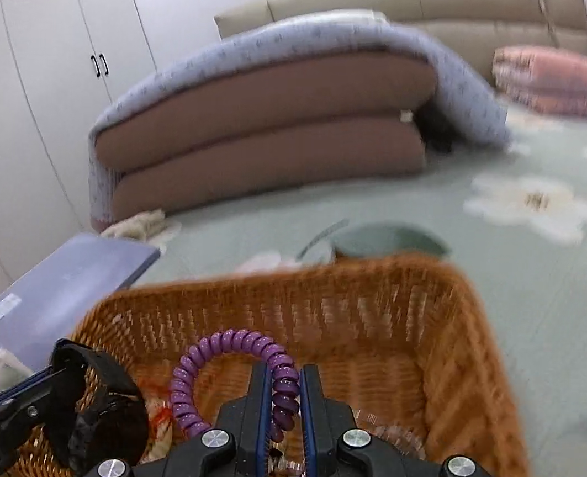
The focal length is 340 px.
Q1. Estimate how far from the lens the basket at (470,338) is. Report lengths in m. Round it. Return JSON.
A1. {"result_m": 0.14}

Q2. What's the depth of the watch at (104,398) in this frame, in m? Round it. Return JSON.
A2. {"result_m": 0.11}

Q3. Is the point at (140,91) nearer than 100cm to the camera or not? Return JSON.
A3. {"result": true}

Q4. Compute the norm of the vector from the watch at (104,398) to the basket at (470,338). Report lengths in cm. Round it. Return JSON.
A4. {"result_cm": 17}

